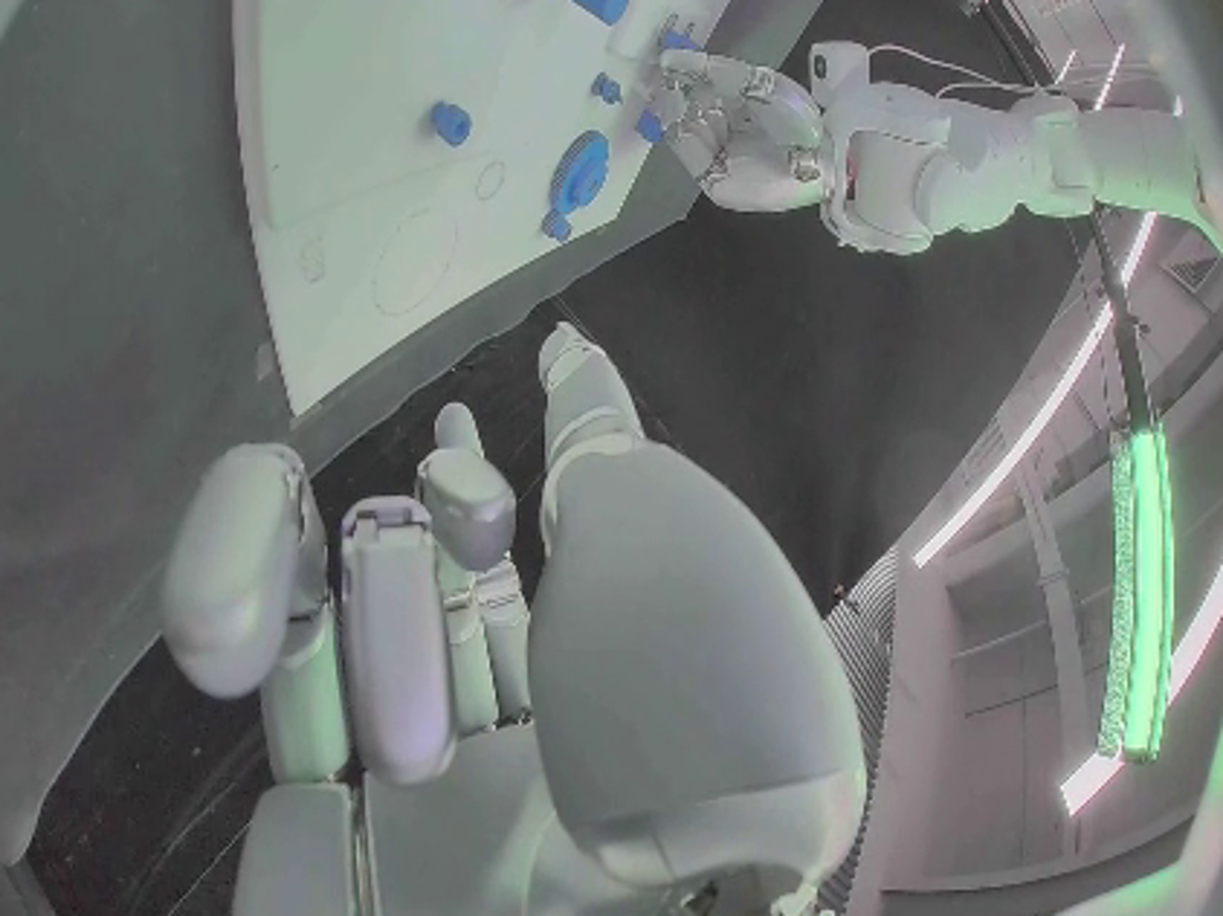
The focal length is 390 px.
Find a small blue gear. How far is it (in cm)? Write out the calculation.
Pixel: (581, 172)
Endpoints: (562, 211), (600, 134)
Span in pixels = √((600 − 562)² + (211 − 134)²) = 86 px
True span ≈ 5.9 cm
Depth = focal length × true span / span in pixels = 390 × 5.9 / 86 = 26.8 cm
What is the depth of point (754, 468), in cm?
102.9
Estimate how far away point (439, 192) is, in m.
0.183
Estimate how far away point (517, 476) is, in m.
0.855
